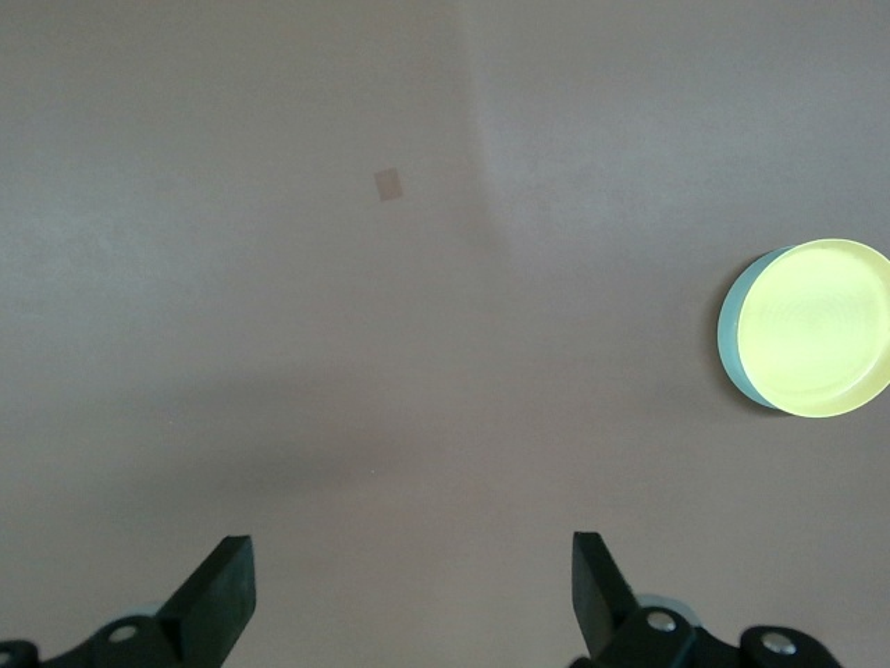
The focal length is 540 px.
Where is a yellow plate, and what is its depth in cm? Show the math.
Pixel: (814, 319)
Endpoints: (814, 241), (814, 416)
Span in the image = 416 - 241 = 175 px
Actual span ~ 18.7 cm
Distance from the camera = focal length * actual span / span in the image = 540 * 18.7 / 175 = 57.7 cm
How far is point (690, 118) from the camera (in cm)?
55.2
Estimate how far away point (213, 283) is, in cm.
55.9
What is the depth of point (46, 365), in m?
0.565
